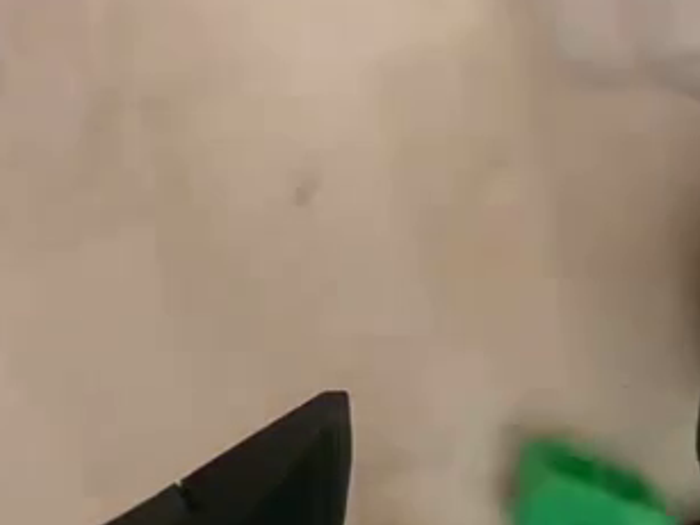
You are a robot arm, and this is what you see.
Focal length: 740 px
Prompt: Tell me the distance between the camera and the point at (345, 247). Give it in cm.
Response: 28.0 centimeters

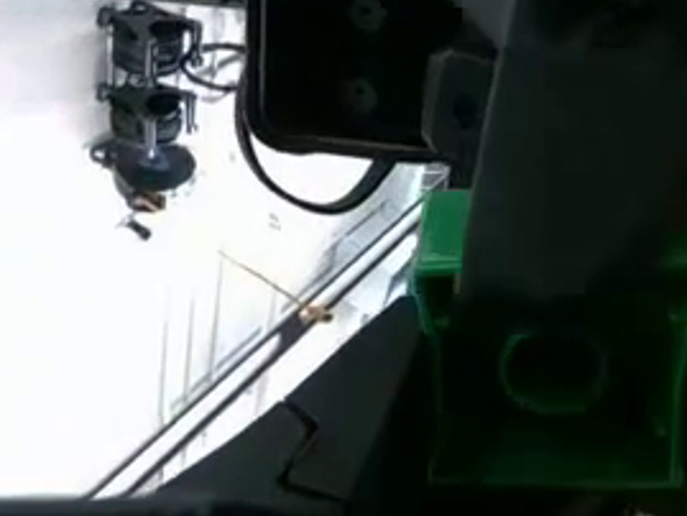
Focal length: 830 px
Prompt: Tell me the distance between the camera and the point at (379, 381). Give it in cm.
Response: 7.9 centimeters

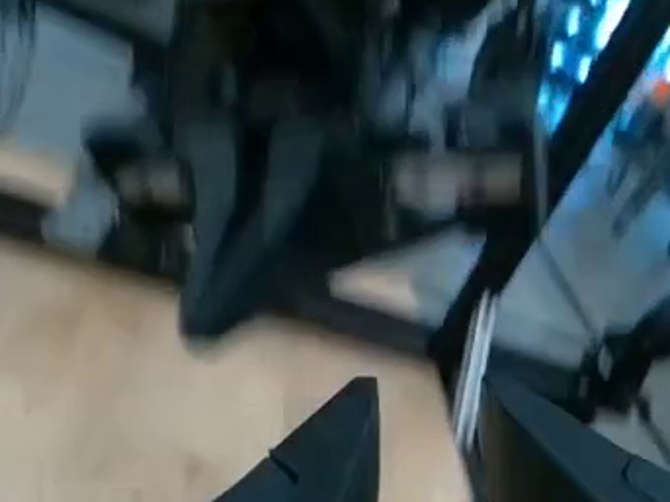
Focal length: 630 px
Prompt: Tell me the distance between the camera and the point at (311, 456). Give it in cm.
Response: 7.4 centimeters

